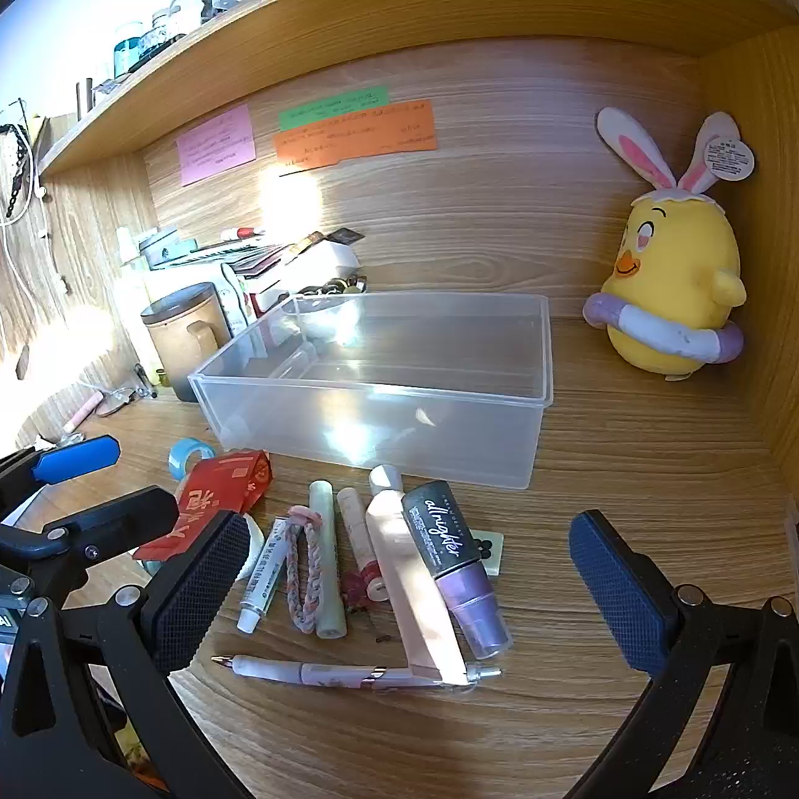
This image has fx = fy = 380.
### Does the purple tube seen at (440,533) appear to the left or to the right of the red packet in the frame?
Right

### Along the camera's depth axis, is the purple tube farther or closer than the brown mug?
Closer

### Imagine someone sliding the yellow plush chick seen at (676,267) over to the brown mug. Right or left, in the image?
Left

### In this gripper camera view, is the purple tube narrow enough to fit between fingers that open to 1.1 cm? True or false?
False

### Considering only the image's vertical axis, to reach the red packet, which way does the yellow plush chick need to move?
Down

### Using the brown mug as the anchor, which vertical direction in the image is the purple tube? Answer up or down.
Down

